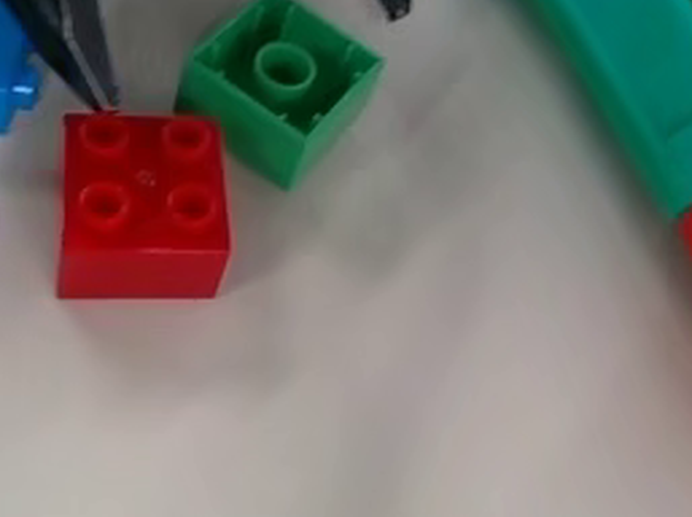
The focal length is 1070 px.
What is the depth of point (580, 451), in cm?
20.7
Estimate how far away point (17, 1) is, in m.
0.192
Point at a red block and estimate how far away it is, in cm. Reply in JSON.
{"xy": [146, 232], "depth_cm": 19.5}
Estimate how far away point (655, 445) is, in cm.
21.1
